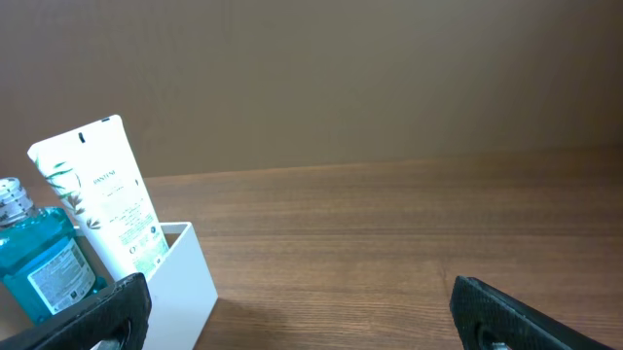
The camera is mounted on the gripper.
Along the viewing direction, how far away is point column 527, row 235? 0.369 metres
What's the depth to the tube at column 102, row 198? 0.246 metres
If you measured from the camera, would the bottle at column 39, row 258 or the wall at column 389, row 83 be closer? The bottle
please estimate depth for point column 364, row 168 0.592 metres
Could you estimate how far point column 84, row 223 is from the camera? 0.239 metres
